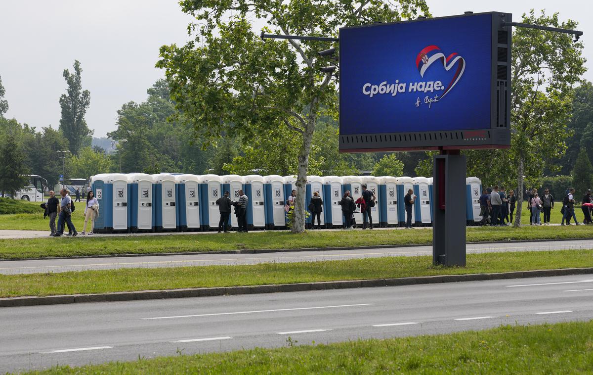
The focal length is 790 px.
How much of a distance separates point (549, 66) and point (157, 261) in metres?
23.8

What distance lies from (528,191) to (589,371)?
6241 centimetres

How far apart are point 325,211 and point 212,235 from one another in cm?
735

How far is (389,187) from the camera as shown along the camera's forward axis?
122 feet

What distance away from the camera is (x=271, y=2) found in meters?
30.4

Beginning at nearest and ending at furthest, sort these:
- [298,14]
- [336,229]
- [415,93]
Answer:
1. [415,93]
2. [298,14]
3. [336,229]

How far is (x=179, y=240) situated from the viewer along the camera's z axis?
26.6m

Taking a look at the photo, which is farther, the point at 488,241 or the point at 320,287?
the point at 488,241

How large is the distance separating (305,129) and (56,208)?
386 inches

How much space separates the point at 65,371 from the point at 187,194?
25.2 metres

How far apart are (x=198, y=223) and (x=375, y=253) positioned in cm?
1070

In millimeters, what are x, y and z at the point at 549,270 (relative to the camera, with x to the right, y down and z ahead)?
(5868, 1922, 18359)

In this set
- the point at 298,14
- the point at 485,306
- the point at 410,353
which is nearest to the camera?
the point at 410,353

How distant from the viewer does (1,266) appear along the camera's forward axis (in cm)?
1978

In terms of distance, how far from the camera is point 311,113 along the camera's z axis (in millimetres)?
30688

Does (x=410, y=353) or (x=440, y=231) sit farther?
(x=440, y=231)

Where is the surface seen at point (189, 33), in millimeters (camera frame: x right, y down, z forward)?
(-4139, -5955, 30594)

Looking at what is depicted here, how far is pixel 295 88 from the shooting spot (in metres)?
29.1

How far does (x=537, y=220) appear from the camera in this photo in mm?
40312

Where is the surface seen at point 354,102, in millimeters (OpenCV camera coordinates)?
(1431, -2088, 19484)

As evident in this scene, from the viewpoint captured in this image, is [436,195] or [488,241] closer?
[436,195]

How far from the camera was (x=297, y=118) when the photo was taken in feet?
103

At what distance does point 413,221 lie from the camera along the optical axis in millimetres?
37844
